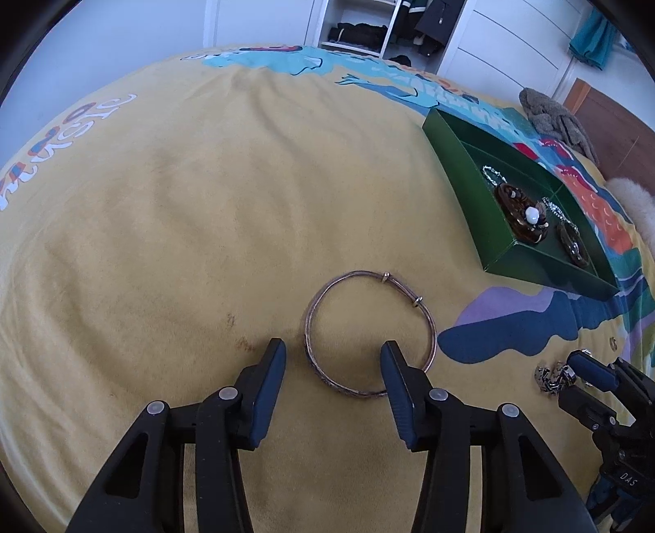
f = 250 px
Question: What's the range from the camera to the yellow bedspread at [172, 229]? (in millimeters) No need to be exact. Just the number.
Answer: 119

Question: What's the range from the camera to pixel [525, 268]? (in millimeters) No need to be exact. Just the number.
Answer: 146

Question: What's the range from the camera to pixel [328, 320]? (in millimeters) No need to be exact. Just the number.
Answer: 121

Question: What's the range from the camera to pixel [501, 179]? (in millimeters) No need to be exact. Just the number.
Answer: 243

Question: What's the range from the camera to pixel [326, 492]? (in millimeters) No need to be exact. Just the number.
Answer: 77

